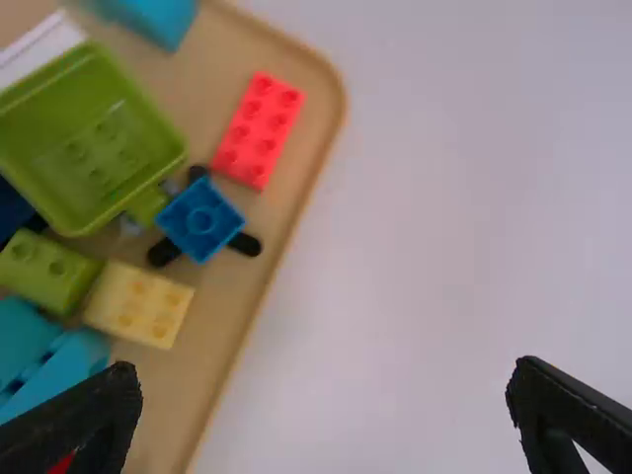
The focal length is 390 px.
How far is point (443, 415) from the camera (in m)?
0.243
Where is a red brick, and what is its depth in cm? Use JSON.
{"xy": [259, 131], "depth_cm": 21.4}
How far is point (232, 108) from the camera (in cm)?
22.3
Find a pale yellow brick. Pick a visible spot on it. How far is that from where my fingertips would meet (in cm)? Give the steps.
Where the fingertips would meet: at (326, 380), depth ≈ 9.5 cm
Pale yellow brick: at (138, 304), depth ≈ 18.5 cm
Forward = object depth - fingertip depth = 18.5 - 9.5 = 9.0 cm
Right of the fingertips ≈ -9.0 cm
Down from the fingertips ≈ -0.4 cm
Total distance = √(forward² + right² + down²) = √(9.0² + (-9.0)² + (-0.4)²) = 12.7 cm
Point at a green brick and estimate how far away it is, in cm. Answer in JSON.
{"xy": [48, 272], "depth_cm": 16.7}
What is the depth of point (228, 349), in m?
0.213
